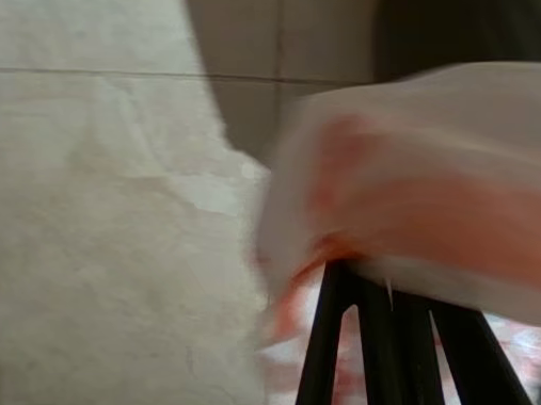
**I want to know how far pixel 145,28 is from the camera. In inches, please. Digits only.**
16.3

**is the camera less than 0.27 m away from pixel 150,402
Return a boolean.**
false

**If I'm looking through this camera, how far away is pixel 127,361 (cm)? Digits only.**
60.1

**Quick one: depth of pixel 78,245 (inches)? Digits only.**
20.4

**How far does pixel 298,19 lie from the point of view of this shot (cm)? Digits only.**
40.7

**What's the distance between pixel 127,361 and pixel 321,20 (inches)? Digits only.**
13.7

